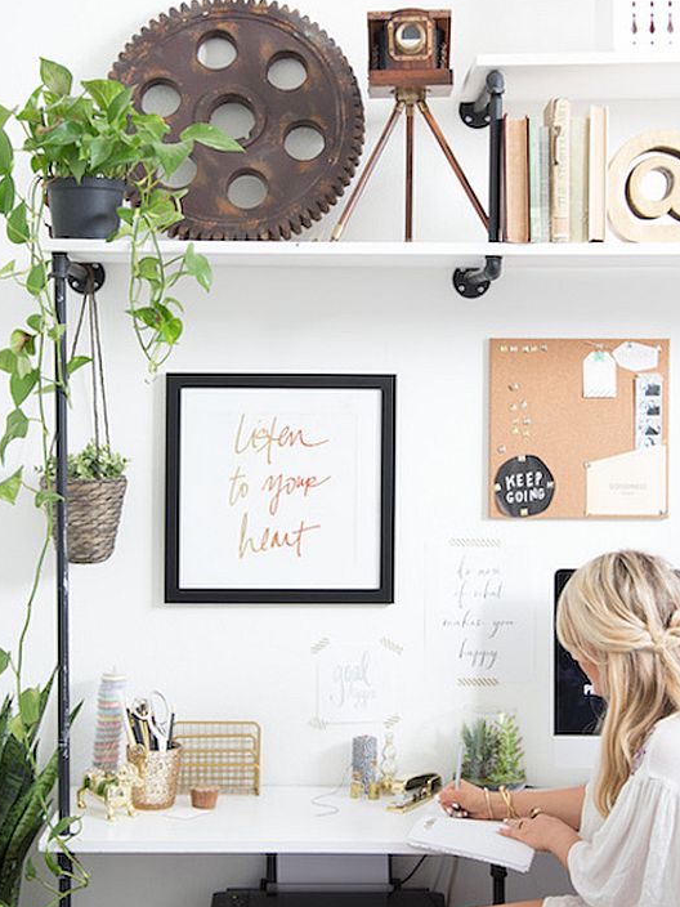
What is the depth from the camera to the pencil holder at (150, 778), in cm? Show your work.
Edges: (149, 749), (149, 811)
Actual span across the line of sight ≈ 10.5 cm
Apparent span = 811 - 749 = 62 px
Focal length ≈ 1410 px
Distance from the camera = focal length · actual span / apparent span = 1410 · 10.5 / 62 = 238.8 cm
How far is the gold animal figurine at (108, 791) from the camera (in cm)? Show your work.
Edges: (77, 796), (134, 796)
Actual span across the line of sight ≈ 9.5 cm
Apparent span = 134 - 77 = 57 px
Distance from the camera = focal length · actual span / apparent span = 1410 · 9.5 / 57 = 235.0 cm
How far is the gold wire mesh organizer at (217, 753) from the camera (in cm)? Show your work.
Edges: (174, 742), (261, 742)
Actual span across the line of sight ≈ 15.6 cm
Apparent span = 261 - 174 = 87 px
Distance from the camera = focal length · actual span / apparent span = 1410 · 15.6 / 87 = 252.8 cm
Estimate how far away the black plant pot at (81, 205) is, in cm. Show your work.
Edges: (46, 196), (125, 196)
Actual span across the line of sight ≈ 12.4 cm
Apparent span = 125 - 46 = 79 px
Distance from the camera = focal length · actual span / apparent span = 1410 · 12.4 / 79 = 221.3 cm
